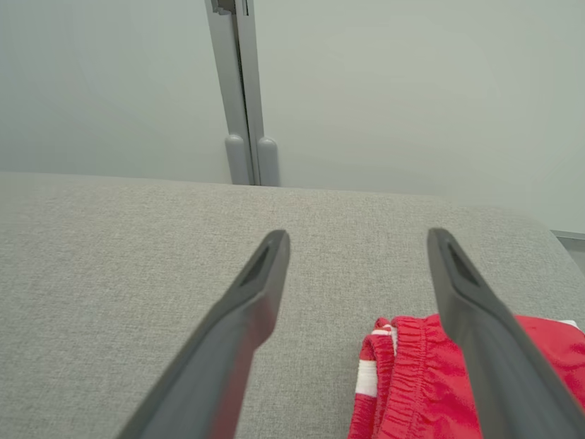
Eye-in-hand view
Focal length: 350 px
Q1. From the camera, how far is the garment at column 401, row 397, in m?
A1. 0.182 m

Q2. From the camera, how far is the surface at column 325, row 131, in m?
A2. 0.709 m

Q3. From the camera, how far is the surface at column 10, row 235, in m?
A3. 0.368 m

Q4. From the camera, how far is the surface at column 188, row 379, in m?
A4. 0.066 m

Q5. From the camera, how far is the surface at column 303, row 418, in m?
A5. 0.238 m

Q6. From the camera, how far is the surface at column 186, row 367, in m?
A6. 0.068 m

